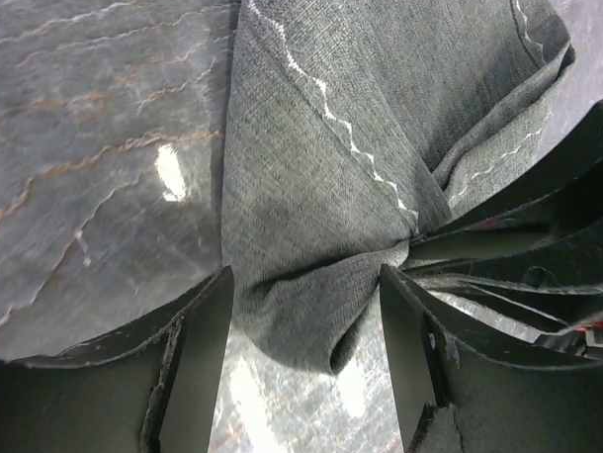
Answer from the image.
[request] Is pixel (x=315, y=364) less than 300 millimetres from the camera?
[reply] yes
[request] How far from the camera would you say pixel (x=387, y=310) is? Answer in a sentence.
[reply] Pixel (x=387, y=310) appears at a camera distance of 135 millimetres.
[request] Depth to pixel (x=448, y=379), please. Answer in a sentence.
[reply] Measured from the camera, pixel (x=448, y=379) is 76 millimetres away.
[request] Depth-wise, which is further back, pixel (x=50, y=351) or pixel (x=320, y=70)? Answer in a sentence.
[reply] Of the two, pixel (x=50, y=351) and pixel (x=320, y=70), the farther is pixel (x=320, y=70).
